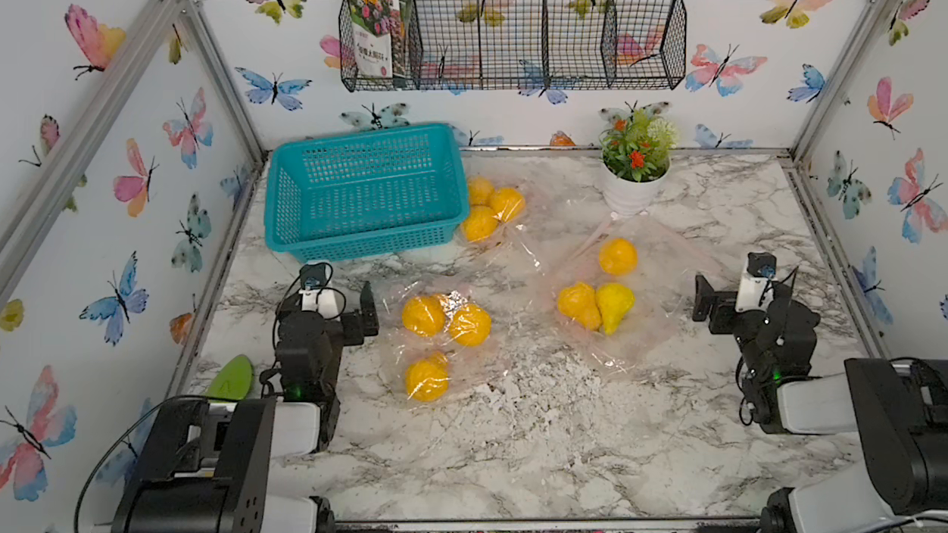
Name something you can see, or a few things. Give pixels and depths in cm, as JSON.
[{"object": "clear bag of lemons front", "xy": [439, 336], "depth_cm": 90.4}, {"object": "white pot artificial plant", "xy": [637, 157], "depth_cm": 101.4}]
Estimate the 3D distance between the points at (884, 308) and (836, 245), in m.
0.168
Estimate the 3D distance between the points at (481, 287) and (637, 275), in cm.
29.0
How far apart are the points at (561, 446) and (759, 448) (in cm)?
29.6
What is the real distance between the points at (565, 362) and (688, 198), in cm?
44.8
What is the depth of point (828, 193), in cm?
117.8
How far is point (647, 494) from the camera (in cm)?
81.0
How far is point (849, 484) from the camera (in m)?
0.556
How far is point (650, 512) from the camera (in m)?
0.795
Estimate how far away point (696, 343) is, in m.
0.953
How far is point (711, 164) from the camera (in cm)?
121.6
